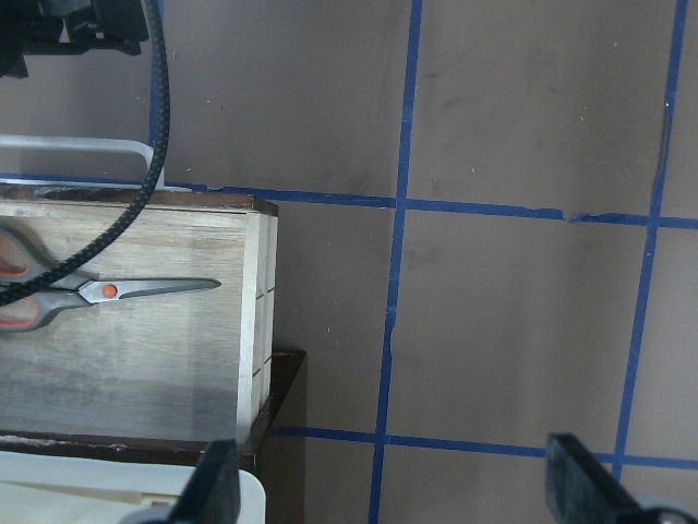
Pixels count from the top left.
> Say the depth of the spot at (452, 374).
It's roughly 50.3 cm from the lens.
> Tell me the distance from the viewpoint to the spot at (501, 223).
Roughly 48.3 cm.
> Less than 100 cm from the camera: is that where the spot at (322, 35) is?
Yes.
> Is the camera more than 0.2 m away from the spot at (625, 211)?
Yes.
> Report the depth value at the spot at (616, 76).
About 46.1 cm.
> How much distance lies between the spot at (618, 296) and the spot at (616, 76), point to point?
roughly 20.4 cm
